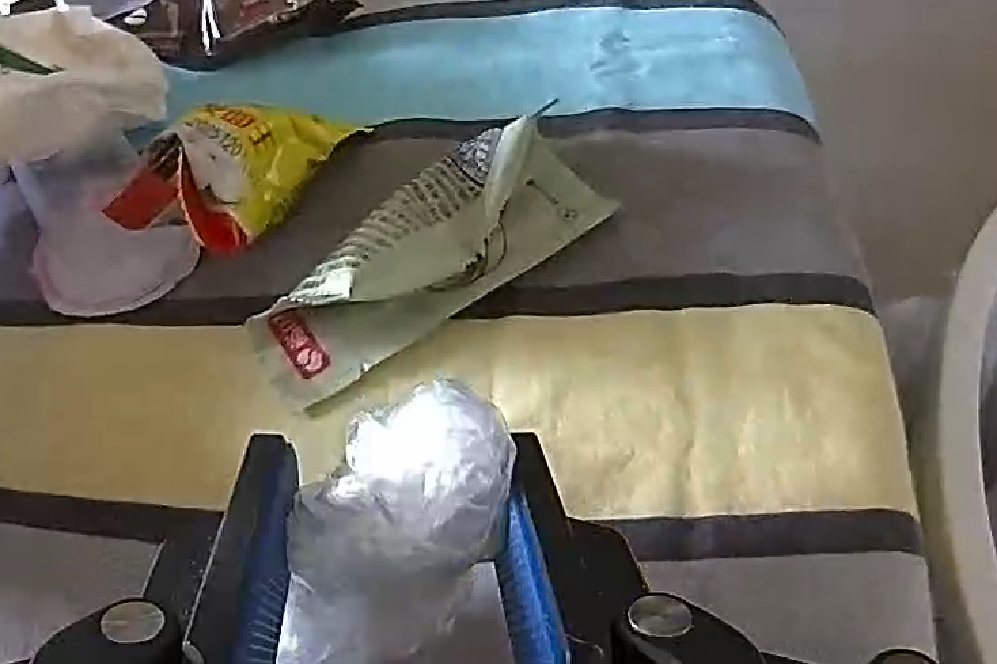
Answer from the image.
1. Measure longest side of the pale green packet at (x=499, y=203).
Options: 4.1cm | 7.9cm | 2.2cm
7.9cm
2. Width across the pale green packet at (x=499, y=203), please.
2.7cm
3. the depth at the pale green packet at (x=499, y=203)?
Options: 7.8cm | 17.1cm
17.1cm
